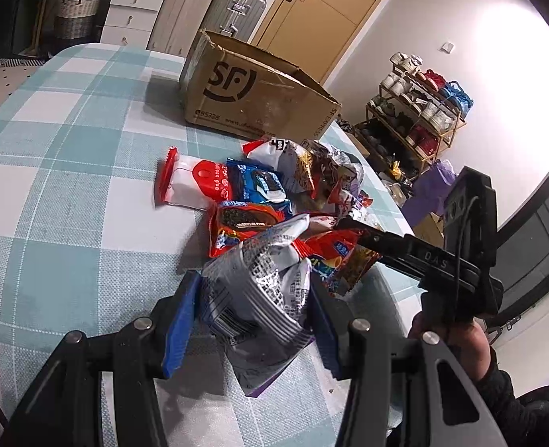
* **Euclidean distance the cardboard box at column 259, row 91 to the crinkled packet at column 259, row 291:** 29 cm
* **the crinkled packet at column 259, row 291 depth value:** 10 cm
* **the counter at column 60, row 163 distance to camera:** 17 cm
* **the point at column 236, row 191 z distance from camera:** 26 cm
* **deeper of the point at column 164, row 328 and the cardboard box at column 259, row 91:** The cardboard box at column 259, row 91
* **the point at column 418, row 101 camera distance:** 151 cm
* **front-most of the point at column 185, row 230, the point at column 377, row 52:** The point at column 185, row 230
* **range to the point at column 413, row 261:** 18 cm
